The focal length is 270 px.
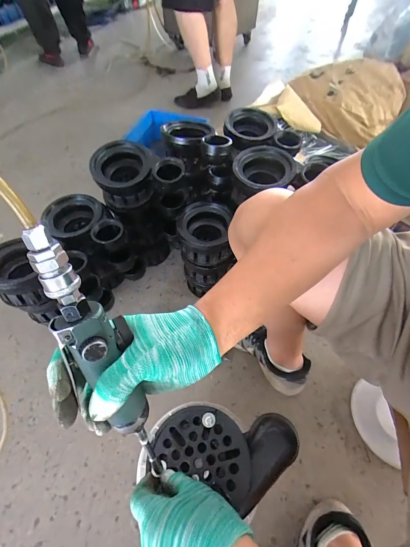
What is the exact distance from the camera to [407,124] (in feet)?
0.78

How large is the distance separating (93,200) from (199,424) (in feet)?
1.91

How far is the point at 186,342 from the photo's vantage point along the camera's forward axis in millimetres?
237

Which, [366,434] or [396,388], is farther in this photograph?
[366,434]

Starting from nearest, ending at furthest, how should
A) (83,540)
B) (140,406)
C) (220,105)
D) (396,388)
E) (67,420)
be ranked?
1. (67,420)
2. (140,406)
3. (396,388)
4. (83,540)
5. (220,105)

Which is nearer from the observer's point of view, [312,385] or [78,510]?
[78,510]

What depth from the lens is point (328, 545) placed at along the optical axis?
1.449 ft

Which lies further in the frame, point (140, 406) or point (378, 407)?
point (378, 407)

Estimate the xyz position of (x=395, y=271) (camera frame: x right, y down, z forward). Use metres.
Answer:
(0.259, -0.003, 0.366)

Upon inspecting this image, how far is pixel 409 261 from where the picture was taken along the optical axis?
14.45 inches

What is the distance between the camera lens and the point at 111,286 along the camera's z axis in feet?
2.69

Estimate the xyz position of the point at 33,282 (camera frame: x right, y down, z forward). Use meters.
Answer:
(-0.374, 0.019, 0.586)

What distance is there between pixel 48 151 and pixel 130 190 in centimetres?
68.0

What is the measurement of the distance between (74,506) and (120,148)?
807mm

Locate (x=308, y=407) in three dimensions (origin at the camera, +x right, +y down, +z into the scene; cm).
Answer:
(26.0, 33.6, 67.4)

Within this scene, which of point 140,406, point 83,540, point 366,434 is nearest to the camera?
point 140,406

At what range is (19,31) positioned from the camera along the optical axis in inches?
63.18

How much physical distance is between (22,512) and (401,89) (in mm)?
1779

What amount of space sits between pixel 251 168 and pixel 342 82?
846 millimetres

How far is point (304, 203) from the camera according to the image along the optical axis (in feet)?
1.02

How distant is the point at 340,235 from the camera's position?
11.40 inches

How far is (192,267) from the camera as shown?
707mm

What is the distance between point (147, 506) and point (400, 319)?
38.3 cm
